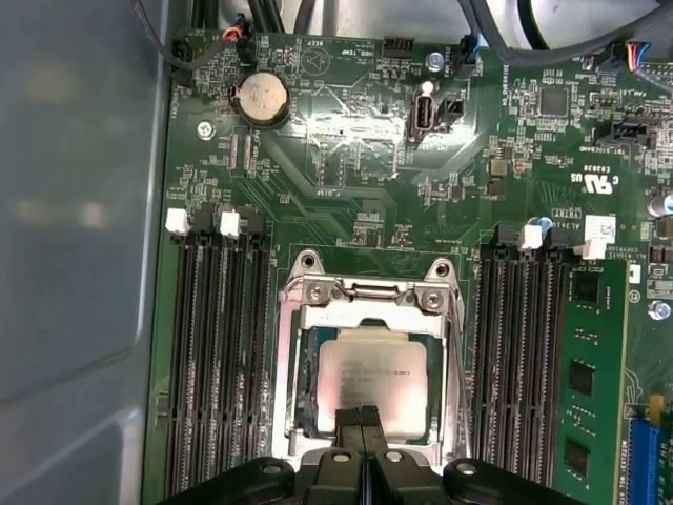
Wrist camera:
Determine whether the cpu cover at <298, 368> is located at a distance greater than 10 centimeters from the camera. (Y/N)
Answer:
Y
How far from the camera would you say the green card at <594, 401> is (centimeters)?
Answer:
I'd estimate 14.9 centimeters.
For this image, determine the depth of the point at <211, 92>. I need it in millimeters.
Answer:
It's 176 millimeters away.
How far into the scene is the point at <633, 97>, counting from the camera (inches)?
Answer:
The point at <633, 97> sits about 6.9 inches away.
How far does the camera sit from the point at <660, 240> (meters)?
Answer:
About 0.175 meters from the camera.
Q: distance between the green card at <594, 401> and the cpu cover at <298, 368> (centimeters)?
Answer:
I get 11.1 centimeters.
